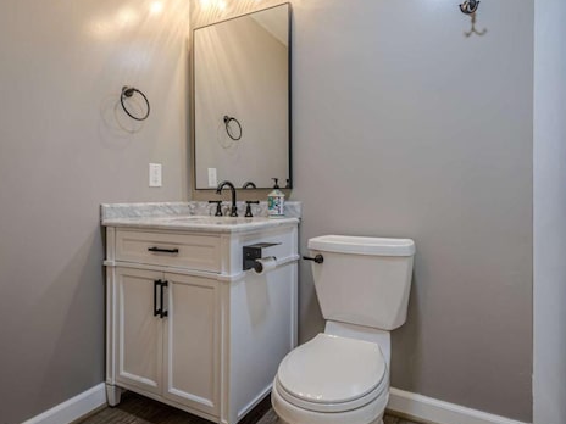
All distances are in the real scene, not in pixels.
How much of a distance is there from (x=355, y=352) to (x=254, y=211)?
0.90 metres

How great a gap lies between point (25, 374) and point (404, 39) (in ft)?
6.74

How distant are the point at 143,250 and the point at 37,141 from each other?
0.59 metres

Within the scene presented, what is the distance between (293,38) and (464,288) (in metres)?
1.43

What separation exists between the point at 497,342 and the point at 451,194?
2.02 ft

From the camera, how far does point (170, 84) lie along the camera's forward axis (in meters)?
1.96

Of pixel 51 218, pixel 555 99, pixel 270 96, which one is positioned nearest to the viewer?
pixel 555 99

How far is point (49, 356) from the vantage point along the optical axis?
150 centimetres

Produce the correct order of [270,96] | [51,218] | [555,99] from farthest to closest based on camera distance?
[270,96] → [51,218] → [555,99]

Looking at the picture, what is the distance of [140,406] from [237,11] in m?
2.08

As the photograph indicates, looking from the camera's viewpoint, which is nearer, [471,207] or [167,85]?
[471,207]

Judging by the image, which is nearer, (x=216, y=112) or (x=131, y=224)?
(x=131, y=224)

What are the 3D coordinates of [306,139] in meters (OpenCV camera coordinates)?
(0.12, -0.37, 1.72)

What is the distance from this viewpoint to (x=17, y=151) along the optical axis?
1.38 meters

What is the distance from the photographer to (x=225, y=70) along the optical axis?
1950 mm

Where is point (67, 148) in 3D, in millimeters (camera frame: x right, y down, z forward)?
(-913, -277, 1525)

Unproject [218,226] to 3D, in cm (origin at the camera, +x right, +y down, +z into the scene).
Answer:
(-24, 5, 132)

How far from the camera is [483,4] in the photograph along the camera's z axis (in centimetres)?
129

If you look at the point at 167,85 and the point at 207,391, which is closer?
the point at 207,391

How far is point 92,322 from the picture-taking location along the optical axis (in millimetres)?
1659

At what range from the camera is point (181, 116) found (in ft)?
6.72

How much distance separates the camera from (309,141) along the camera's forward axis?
171 centimetres

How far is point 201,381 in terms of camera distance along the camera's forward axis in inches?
56.0
